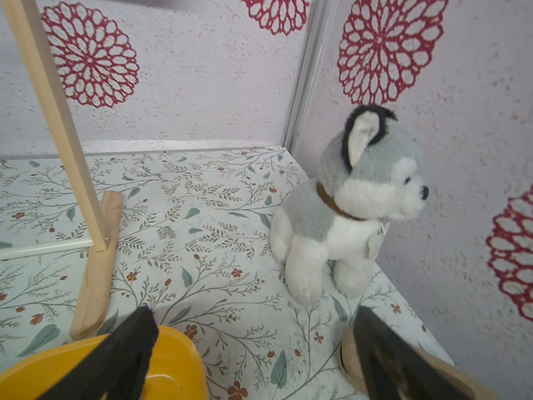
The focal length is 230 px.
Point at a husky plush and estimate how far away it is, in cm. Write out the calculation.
Position in the image: (355, 209)
Edge pixels: (289, 292), (409, 133)
Size in the image = sqrt((409 - 289)^2 + (292 - 133)^2) = 199 px
Physical size: about 22.3 cm
Distance from the camera = focal length * physical size / size in the image = 230 * 22.3 / 199 = 25.8 cm
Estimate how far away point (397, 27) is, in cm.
35.8
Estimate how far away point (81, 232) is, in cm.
34.8
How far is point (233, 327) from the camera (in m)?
0.277
